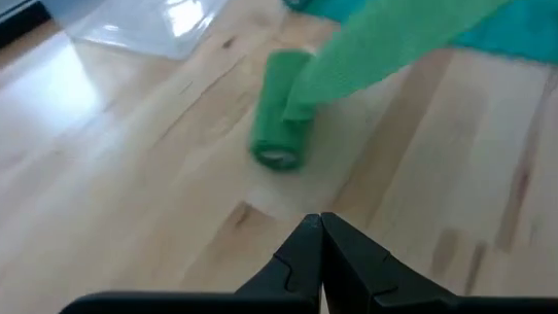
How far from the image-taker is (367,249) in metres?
0.075

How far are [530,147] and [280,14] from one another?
276mm

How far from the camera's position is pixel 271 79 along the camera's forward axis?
0.878 feet

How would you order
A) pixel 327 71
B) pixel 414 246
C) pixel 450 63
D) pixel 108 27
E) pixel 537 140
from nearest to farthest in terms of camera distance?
1. pixel 327 71
2. pixel 414 246
3. pixel 537 140
4. pixel 450 63
5. pixel 108 27

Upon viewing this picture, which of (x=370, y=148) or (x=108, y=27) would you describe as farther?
(x=108, y=27)

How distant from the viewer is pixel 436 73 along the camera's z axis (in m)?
0.313

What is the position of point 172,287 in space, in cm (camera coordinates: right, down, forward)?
(-6.9, 8.4, 21.3)

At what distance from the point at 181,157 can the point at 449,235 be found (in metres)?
0.208

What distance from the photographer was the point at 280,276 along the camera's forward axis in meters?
0.063

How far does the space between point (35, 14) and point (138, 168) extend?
0.255 meters

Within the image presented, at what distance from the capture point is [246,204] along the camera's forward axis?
24.5 centimetres

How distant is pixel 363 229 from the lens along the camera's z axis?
0.229 m

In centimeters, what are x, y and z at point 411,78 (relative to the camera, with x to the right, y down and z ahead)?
(12.4, -7.3, 31.1)

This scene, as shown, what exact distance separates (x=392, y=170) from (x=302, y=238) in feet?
0.628

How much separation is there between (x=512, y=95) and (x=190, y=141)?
0.935ft

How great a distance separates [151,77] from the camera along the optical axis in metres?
0.326

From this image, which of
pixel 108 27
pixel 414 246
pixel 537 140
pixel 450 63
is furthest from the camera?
pixel 108 27

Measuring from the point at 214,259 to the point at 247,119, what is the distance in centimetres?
12.3

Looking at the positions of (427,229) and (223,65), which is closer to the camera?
(427,229)

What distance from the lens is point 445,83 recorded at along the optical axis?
0.305 m

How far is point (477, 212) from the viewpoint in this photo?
9.13 inches

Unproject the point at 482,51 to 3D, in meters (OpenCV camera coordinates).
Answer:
(0.202, -0.104, 0.329)
